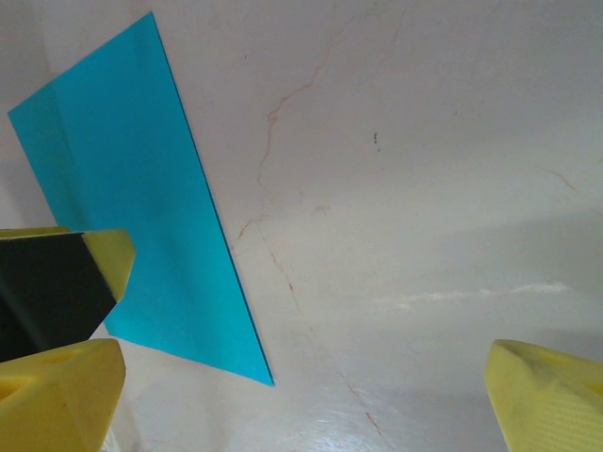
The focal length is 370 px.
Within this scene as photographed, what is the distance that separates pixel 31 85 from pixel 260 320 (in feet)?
0.694

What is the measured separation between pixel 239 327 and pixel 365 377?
0.248 ft

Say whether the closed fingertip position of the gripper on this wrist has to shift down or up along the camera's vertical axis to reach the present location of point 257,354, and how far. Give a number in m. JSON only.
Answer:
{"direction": "down", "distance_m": 0.038}

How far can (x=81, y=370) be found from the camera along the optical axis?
0.078 m

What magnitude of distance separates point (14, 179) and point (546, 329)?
1.270 ft

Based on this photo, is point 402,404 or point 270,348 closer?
point 402,404

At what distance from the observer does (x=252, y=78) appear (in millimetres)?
139

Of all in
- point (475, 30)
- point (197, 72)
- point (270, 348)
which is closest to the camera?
point (475, 30)

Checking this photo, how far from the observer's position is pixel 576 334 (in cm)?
10.9

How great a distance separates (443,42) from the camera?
100 mm

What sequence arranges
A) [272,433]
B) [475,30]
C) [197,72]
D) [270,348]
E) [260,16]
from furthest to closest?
[272,433] > [270,348] > [197,72] > [260,16] > [475,30]

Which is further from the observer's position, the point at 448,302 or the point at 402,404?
the point at 402,404

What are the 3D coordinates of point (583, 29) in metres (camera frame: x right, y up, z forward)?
(0.065, 0.045, 0.084)

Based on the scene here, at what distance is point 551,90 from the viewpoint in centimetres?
9.1

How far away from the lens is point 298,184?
0.479 feet

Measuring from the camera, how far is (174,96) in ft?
0.545

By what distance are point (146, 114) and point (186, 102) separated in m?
0.031

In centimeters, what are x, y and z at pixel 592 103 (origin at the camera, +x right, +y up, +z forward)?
(7.0, 2.9, 8.8)

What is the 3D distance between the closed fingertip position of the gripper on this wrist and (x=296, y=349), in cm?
9.7

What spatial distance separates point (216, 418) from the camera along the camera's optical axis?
10.63 inches

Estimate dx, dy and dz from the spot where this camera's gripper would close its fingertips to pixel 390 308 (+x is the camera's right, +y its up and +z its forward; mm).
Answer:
(34, 2, 50)

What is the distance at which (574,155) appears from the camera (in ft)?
0.306

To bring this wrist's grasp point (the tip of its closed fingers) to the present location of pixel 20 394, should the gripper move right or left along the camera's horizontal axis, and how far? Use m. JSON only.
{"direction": "left", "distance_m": 0.051}

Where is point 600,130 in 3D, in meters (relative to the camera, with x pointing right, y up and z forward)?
(0.073, 0.023, 0.089)

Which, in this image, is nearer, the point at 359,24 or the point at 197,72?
the point at 359,24

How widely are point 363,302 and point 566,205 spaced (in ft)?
0.257

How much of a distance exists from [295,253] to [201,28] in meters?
0.098
